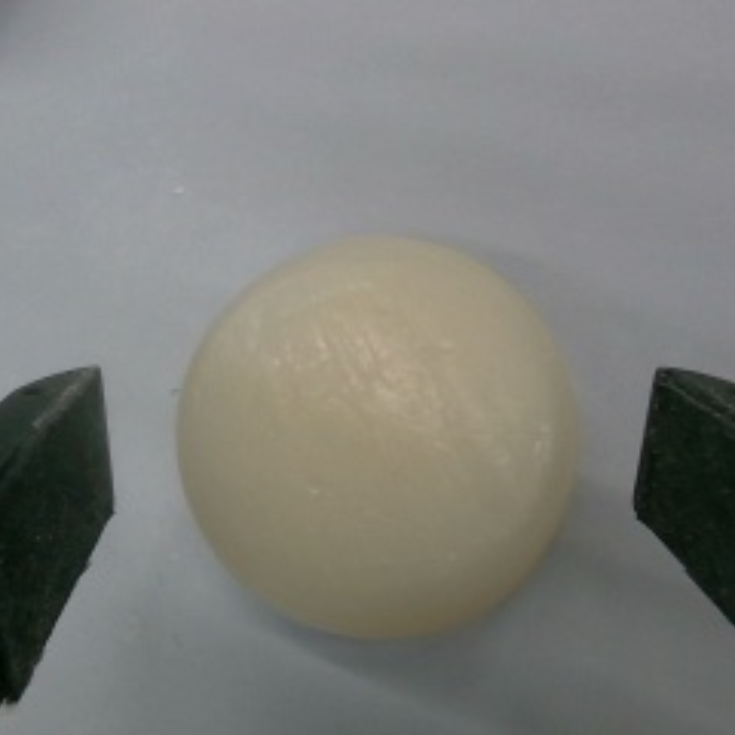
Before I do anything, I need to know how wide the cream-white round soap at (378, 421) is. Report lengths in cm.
6.2
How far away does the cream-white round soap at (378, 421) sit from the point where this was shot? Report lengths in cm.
10.0
